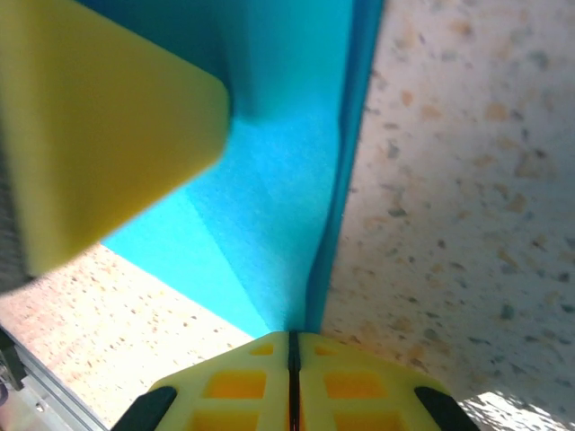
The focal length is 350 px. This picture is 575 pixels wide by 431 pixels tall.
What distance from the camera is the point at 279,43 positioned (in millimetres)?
64

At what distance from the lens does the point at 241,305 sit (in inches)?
4.07

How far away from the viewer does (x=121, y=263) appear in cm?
13.6

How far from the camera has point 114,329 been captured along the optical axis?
167mm

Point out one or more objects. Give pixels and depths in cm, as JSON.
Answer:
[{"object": "sheet", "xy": [269, 180], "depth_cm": 7.8}]

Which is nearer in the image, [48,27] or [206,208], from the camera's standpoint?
[48,27]

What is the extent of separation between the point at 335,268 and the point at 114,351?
15.1 cm

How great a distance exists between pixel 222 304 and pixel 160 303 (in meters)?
0.036

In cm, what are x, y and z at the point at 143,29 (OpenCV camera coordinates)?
(-3.4, -4.4, 8.1)

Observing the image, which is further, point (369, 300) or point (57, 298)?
point (57, 298)

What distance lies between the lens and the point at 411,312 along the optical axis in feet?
0.242

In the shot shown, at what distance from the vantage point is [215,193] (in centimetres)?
8.9

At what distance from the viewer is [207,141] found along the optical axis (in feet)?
0.211

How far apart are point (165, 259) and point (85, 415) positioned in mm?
235

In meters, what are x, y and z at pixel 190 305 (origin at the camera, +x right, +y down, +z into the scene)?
(-0.034, 0.030, 0.121)

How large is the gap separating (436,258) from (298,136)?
0.116ft

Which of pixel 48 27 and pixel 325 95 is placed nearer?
pixel 48 27

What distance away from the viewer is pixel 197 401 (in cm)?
5.8
